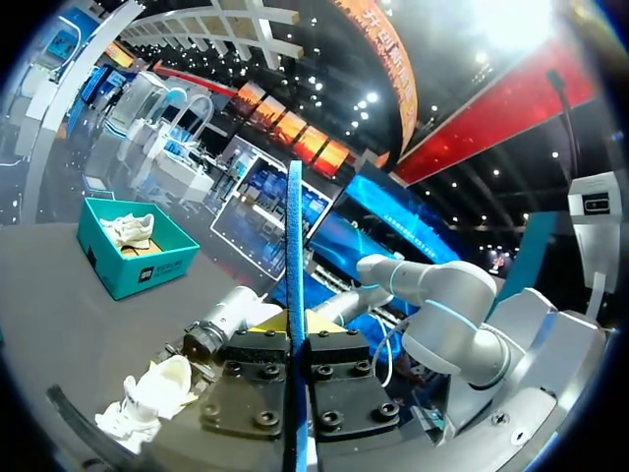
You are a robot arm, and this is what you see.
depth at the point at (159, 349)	35cm
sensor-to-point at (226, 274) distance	96cm
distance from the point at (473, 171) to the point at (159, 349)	532cm
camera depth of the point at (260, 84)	502cm
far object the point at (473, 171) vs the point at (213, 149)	the point at (213, 149)
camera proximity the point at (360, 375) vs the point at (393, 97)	the point at (360, 375)
